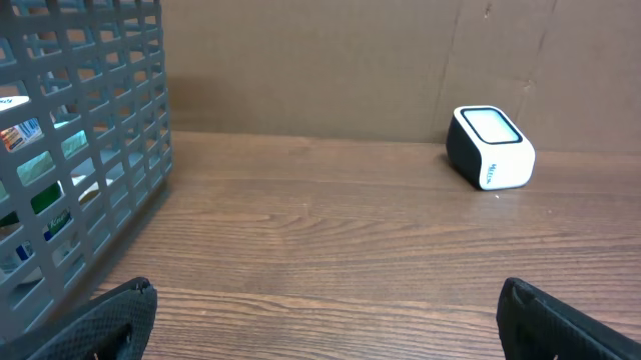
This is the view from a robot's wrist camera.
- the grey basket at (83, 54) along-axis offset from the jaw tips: 179 mm
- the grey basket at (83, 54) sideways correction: 172 mm to the left
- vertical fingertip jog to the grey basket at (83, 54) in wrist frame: 52 mm up
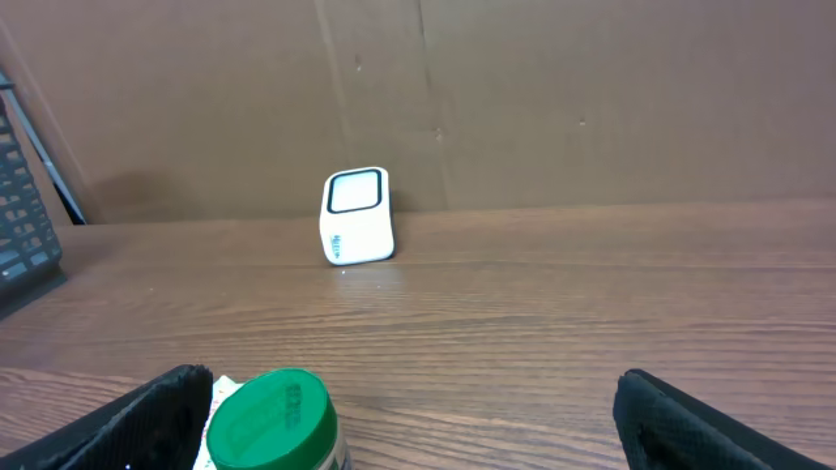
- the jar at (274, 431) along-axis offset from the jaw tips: 83 mm
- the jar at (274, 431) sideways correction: 72 mm to the left
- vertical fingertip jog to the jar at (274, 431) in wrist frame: 113 mm down
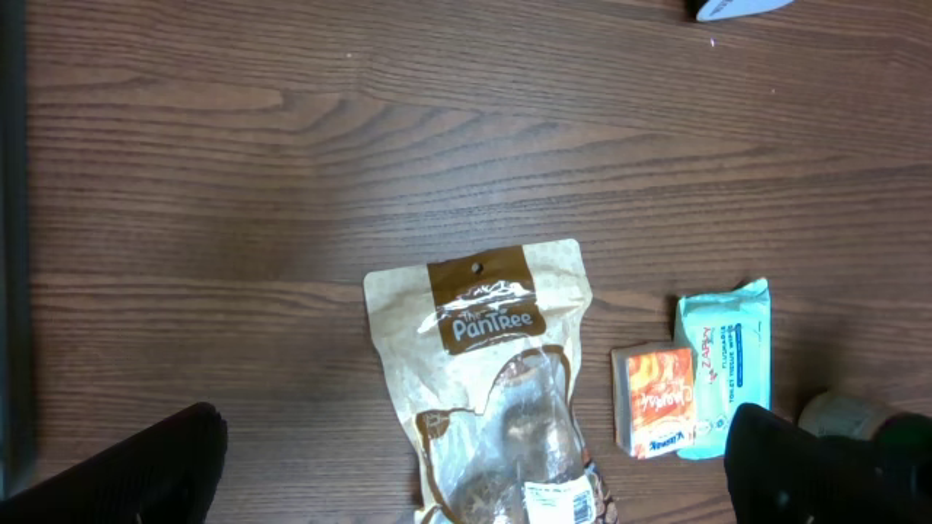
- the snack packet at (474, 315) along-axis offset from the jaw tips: 192 mm
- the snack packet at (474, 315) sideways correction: 5 mm to the right
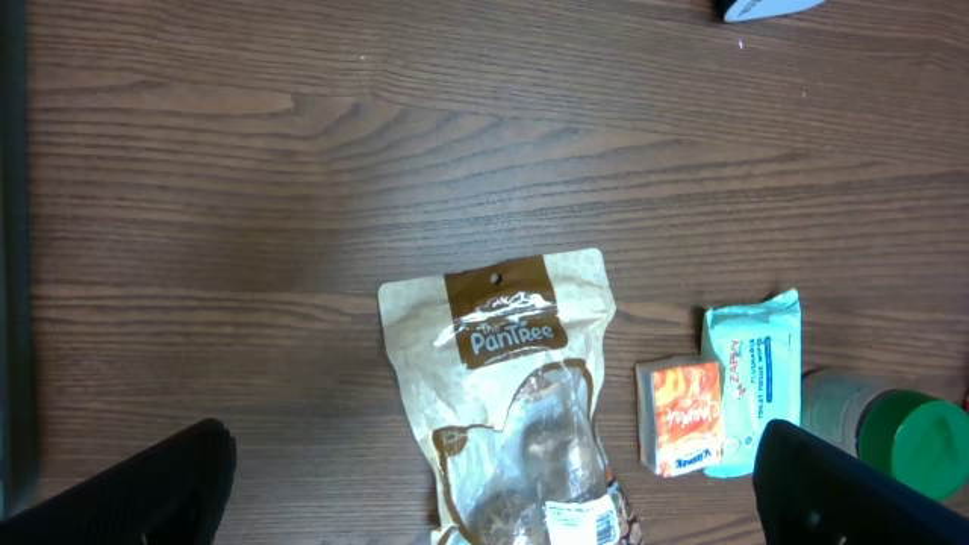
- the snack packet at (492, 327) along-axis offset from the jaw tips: 192 mm
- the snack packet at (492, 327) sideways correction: 5 mm to the right
